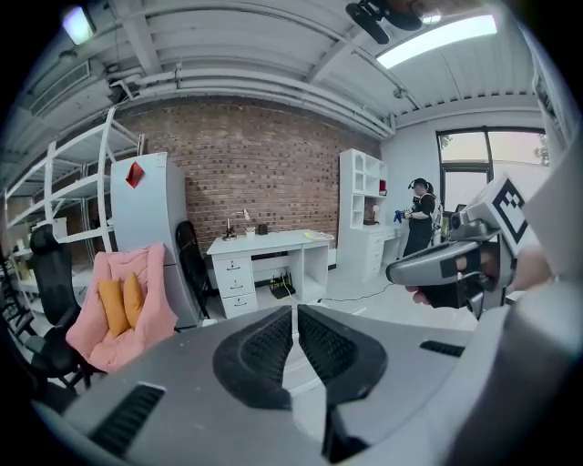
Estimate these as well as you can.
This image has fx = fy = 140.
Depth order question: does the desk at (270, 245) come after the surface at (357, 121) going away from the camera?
No
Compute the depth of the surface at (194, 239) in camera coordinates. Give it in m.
It's 1.301 meters away.
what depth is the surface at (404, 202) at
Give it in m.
It's roughly 2.084 meters from the lens.
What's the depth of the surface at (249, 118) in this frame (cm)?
Maybe 136.2 centimeters.
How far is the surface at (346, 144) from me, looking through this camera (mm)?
Estimated at 1997 millimeters.
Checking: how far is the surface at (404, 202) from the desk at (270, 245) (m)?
2.516 meters
